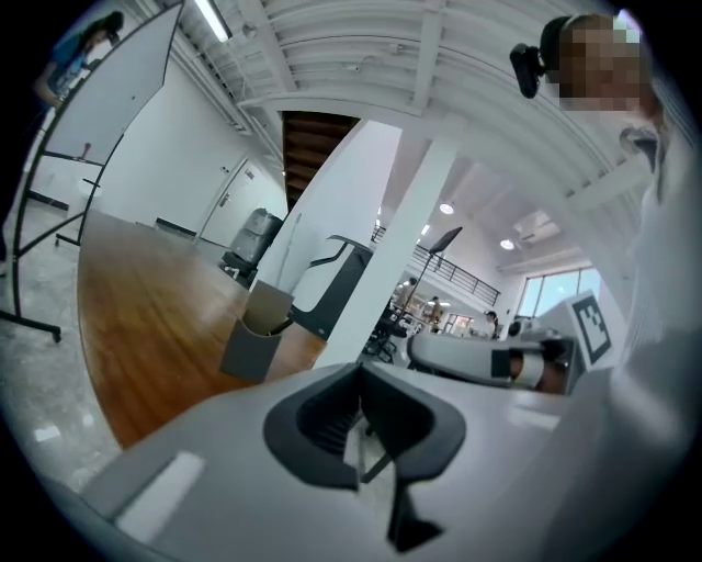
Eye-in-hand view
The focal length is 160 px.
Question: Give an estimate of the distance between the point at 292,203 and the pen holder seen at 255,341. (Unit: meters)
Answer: 3.24m

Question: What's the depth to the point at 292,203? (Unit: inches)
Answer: 114in

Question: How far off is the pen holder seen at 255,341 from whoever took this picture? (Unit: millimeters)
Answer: 243mm

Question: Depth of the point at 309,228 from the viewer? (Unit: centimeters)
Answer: 151cm

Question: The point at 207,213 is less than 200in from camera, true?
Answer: Yes

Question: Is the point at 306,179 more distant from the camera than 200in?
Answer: No

